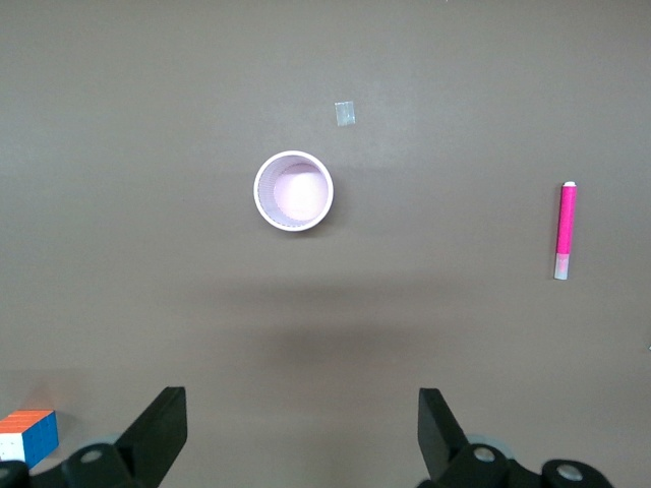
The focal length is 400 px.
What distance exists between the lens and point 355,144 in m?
0.529

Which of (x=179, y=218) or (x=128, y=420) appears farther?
(x=128, y=420)

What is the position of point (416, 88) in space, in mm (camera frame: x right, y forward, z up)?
(115, 515, 209)

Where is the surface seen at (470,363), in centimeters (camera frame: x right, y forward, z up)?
(20.3, 56.3, -16.5)

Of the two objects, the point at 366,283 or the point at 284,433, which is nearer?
the point at 366,283

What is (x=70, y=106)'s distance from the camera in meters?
0.539

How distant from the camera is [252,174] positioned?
54.0cm

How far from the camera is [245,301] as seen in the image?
565 mm

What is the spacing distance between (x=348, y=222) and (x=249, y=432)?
0.351m

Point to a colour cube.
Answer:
(30, 436)

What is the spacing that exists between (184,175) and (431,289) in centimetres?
37.8

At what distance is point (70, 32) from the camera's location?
52.5cm

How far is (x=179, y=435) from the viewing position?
144 mm

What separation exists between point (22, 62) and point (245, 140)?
1.058 ft

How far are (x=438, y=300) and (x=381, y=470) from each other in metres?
0.276

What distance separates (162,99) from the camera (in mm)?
532

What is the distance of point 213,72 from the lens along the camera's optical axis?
0.524m

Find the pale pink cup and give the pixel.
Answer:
[293,189]
